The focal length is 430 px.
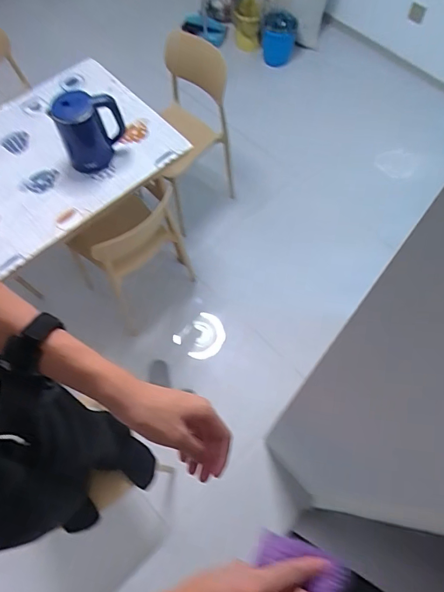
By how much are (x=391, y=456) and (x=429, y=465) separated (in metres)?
0.05

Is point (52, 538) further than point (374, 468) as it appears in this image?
Yes

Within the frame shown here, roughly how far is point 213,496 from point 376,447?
1.15 meters

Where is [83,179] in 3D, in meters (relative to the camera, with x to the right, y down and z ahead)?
(-0.446, -0.375, 1.367)

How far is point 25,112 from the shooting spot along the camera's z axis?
1.51 meters

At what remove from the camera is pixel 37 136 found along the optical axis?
4.699ft

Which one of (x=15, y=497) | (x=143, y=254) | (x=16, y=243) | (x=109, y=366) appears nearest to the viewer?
(x=109, y=366)

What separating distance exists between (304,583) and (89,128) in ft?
4.19

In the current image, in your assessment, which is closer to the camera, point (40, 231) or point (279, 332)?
point (40, 231)

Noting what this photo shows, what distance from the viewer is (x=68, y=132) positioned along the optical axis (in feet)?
4.31

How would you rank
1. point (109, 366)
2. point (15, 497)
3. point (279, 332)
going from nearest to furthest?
point (109, 366), point (15, 497), point (279, 332)

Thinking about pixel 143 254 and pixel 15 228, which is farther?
pixel 143 254

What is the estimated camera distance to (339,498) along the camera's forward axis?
0.74 m

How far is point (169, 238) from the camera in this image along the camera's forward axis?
63.19 inches

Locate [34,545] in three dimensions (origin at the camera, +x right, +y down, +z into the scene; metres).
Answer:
(-0.684, 0.912, 1.553)

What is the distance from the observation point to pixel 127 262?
1.49 metres

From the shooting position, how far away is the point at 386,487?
0.67 meters

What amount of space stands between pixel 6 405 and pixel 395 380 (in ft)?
1.80

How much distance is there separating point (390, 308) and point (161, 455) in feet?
3.96

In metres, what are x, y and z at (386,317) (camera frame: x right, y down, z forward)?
(0.226, 0.030, 0.587)

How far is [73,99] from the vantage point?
1225 mm

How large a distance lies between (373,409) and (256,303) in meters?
1.43

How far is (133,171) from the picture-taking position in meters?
1.41
